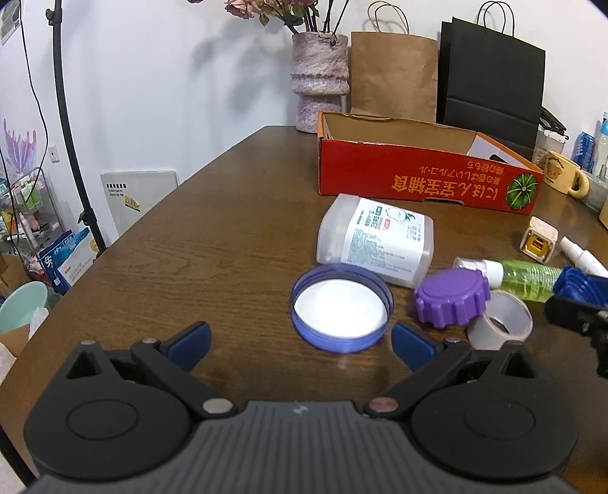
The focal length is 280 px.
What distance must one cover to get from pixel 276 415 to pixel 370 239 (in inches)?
5.99

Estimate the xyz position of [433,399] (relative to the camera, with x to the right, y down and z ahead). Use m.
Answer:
(0.032, 0.036, 0.058)

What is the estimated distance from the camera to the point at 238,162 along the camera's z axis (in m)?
0.446

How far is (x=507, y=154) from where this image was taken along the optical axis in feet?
1.206

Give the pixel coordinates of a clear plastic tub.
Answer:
(376, 239)

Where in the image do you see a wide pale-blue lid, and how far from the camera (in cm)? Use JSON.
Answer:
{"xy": [341, 307], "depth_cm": 18.7}

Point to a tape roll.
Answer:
[500, 320]

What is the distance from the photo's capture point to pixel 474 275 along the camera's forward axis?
0.163m

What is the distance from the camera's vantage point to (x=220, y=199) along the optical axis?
33.1 cm

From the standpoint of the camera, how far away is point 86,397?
4.9 cm

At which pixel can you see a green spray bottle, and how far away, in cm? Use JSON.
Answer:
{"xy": [526, 274], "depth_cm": 17.5}

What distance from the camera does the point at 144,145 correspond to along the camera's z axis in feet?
2.744

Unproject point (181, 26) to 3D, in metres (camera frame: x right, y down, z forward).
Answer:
(-0.355, -0.667, 0.575)

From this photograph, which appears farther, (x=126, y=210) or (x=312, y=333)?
(x=126, y=210)

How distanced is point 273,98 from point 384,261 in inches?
25.98

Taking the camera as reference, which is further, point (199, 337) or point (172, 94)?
point (172, 94)

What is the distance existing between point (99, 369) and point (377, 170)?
314 mm

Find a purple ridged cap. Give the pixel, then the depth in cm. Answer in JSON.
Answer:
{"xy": [452, 297], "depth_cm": 15.7}

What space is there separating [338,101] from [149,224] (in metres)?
0.502

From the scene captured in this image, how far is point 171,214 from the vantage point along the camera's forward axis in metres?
0.305

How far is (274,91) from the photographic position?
2.191 feet

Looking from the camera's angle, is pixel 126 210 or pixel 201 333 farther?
pixel 126 210
